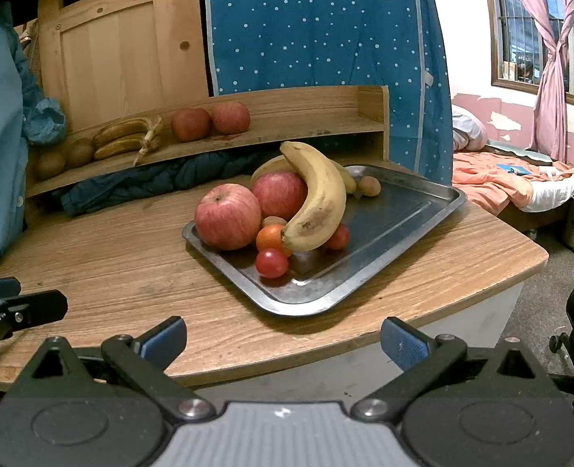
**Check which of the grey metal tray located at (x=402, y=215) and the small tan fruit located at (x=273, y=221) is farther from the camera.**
Farther: the grey metal tray

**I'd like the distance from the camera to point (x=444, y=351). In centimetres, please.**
The camera is 7.5 cm from point (x=444, y=351).

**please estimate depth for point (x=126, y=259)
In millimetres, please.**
It's about 289 mm away.

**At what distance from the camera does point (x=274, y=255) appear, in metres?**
About 0.240 m from the camera.

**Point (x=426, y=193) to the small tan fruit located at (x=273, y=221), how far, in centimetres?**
approx 22.1 cm

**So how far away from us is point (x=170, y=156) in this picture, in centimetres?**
Roughly 44.1 cm.

